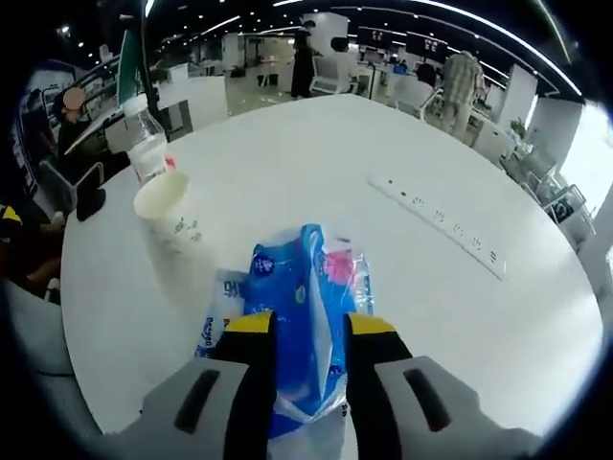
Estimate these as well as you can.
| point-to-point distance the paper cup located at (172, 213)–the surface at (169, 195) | 2.8 centimeters |
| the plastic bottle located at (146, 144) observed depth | 15.9 centimeters |
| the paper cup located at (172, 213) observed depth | 15.3 centimeters |
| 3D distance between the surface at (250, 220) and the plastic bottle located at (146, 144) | 16.7 centimeters |
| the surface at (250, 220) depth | 25.1 centimeters |
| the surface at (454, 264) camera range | 22.3 centimeters |
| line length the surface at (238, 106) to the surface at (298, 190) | 330.1 centimeters |
